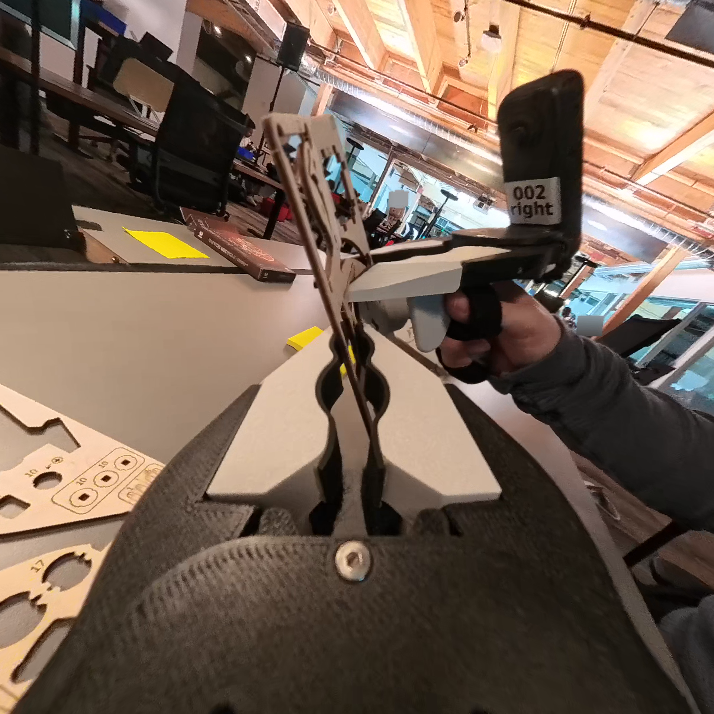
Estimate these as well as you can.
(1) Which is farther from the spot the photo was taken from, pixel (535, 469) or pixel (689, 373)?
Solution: pixel (689, 373)
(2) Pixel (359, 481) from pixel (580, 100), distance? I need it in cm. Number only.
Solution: 27.1
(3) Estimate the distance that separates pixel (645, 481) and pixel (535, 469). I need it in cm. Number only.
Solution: 28.2
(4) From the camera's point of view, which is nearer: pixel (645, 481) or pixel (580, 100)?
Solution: pixel (580, 100)
